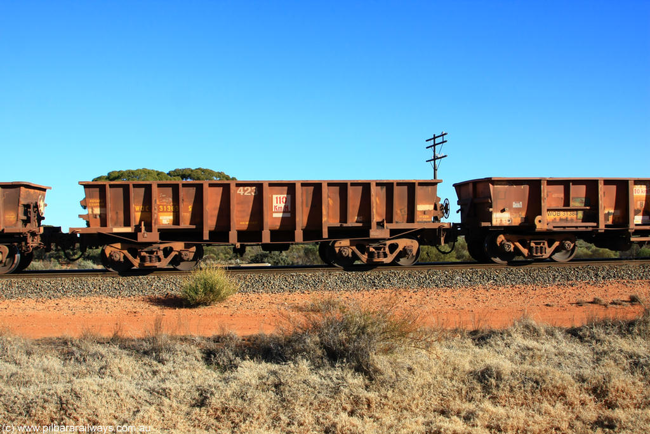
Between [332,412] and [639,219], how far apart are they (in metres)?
14.7

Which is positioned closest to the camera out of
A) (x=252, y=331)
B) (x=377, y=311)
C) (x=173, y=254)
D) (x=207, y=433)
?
(x=207, y=433)

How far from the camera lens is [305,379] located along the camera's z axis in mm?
5523

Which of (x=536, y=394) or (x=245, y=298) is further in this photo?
(x=245, y=298)

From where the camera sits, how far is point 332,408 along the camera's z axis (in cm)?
498

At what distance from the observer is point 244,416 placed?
15.9 ft

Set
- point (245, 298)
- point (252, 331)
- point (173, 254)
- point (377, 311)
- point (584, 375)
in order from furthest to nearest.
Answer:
point (173, 254) → point (245, 298) → point (252, 331) → point (377, 311) → point (584, 375)

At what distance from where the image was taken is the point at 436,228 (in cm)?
1425

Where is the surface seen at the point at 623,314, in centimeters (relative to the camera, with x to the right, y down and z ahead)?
(554, 180, 884)

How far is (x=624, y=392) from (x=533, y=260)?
34.8 ft

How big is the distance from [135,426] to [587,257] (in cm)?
2114

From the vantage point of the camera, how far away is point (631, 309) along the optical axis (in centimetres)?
958

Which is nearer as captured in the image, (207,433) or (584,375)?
(207,433)

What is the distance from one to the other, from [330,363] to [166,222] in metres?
9.12

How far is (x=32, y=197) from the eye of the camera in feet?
45.8

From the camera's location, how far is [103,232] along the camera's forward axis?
13.2 metres

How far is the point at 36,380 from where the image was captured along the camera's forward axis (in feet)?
18.0

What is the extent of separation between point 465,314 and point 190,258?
7.95 meters

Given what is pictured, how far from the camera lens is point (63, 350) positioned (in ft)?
22.6

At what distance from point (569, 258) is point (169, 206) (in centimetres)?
1249

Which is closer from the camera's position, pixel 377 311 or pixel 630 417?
pixel 630 417

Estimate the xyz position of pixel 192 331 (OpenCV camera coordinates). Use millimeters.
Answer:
(-2297, 1983, 8266)

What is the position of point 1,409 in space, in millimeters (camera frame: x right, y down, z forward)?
(-3338, 1985, 4914)
